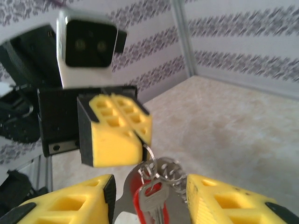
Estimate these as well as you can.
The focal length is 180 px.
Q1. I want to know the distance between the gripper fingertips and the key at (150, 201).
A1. That's about 36 millimetres.

